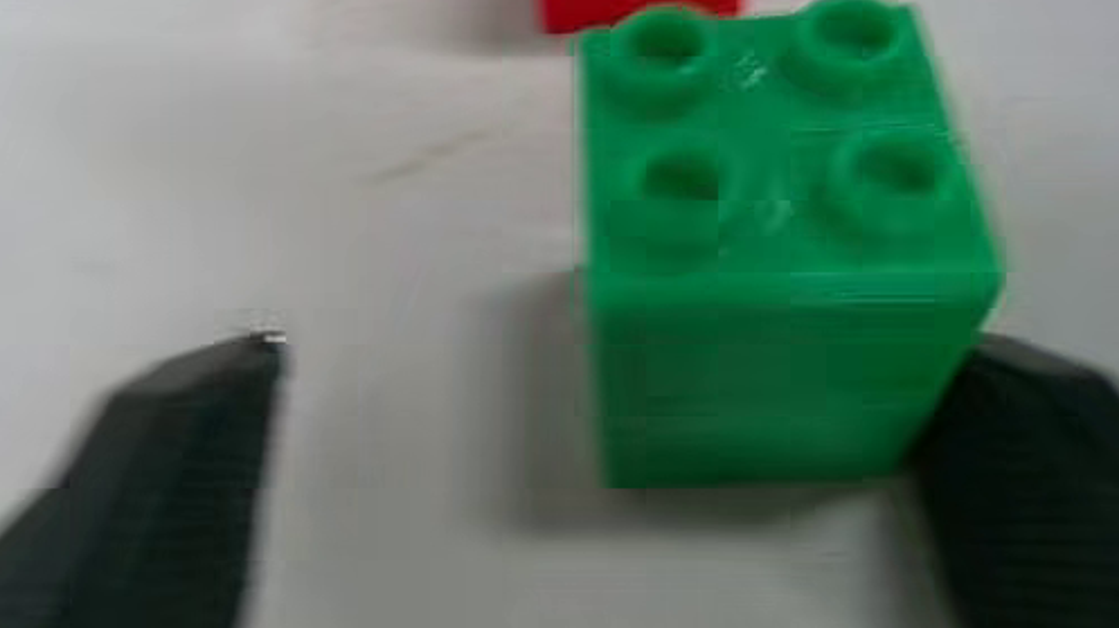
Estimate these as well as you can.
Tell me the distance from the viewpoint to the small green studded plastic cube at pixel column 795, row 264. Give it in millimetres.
Estimated at 70 mm.
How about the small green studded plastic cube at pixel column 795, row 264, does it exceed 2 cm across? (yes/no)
Yes
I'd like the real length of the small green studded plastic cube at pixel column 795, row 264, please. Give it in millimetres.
Somewhere around 46 mm.
